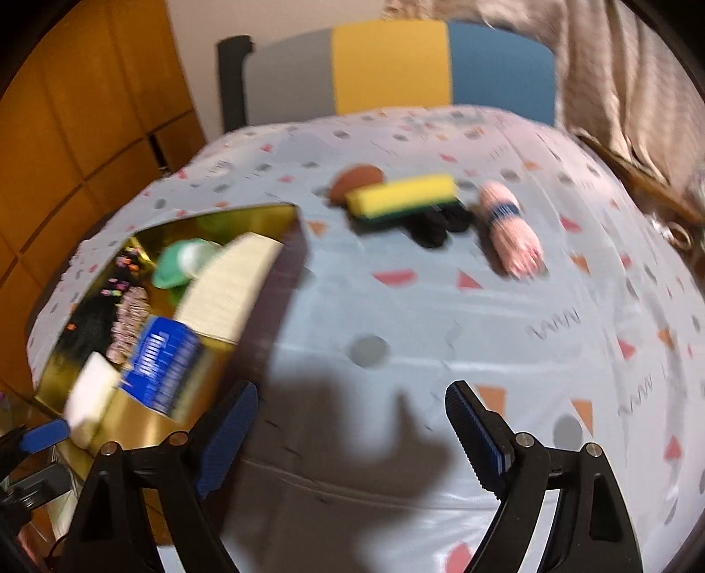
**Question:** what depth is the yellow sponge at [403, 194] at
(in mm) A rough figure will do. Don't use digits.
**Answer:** two hundred thirty-six millimetres

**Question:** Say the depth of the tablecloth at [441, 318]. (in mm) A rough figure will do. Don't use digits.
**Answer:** two hundred seven millimetres

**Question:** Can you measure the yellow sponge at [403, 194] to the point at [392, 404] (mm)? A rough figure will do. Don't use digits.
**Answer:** one hundred eighty-four millimetres

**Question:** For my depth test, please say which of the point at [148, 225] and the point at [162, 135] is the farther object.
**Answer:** the point at [162, 135]

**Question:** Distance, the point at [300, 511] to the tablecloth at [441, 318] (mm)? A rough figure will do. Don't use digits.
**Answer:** one hundred seventy-two millimetres

